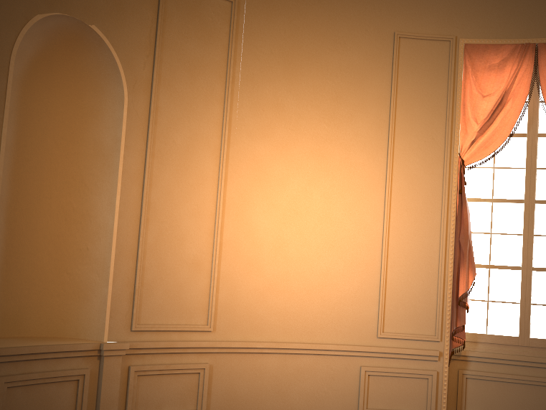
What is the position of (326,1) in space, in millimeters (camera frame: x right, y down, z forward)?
(493, -1848, 5877)

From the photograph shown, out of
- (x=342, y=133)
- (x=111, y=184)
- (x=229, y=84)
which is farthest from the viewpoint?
(x=342, y=133)

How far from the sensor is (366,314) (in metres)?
5.65

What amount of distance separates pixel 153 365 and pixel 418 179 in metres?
2.85

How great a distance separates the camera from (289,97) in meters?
5.68

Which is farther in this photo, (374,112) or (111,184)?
(374,112)

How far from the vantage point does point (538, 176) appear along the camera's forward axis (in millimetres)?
5822

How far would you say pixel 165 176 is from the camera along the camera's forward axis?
16.6 ft

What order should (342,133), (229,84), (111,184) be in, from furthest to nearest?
(342,133) → (229,84) → (111,184)

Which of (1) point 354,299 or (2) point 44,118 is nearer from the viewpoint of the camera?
(2) point 44,118

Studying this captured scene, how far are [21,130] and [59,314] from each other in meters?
1.37

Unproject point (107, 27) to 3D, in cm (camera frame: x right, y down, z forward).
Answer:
(-121, -129, 475)

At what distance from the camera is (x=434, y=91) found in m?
5.90

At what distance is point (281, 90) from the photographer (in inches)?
223

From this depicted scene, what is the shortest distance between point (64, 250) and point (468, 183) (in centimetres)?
366

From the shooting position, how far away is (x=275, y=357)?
214 inches

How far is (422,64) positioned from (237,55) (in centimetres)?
175

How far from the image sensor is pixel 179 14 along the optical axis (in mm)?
5208

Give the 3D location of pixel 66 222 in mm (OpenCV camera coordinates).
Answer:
(-1548, 137, 4830)

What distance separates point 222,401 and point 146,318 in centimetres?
99

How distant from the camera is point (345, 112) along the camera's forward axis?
19.1ft

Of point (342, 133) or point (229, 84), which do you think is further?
point (342, 133)

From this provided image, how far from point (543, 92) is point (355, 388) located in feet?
10.4
